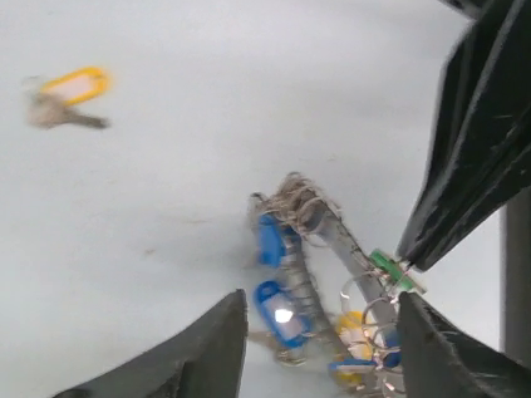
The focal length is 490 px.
how far left-right is the green-headed key located at 394,270 relative to the hand
In mm, please. A rough figure will do.
29 mm to the right.
Is the yellow-orange key located at 68,97 located at the right of the gripper, in this picture?
Nope.
69 mm forward along the gripper axis — would that still leave it short of the green-headed key located at 394,270?
Nope.
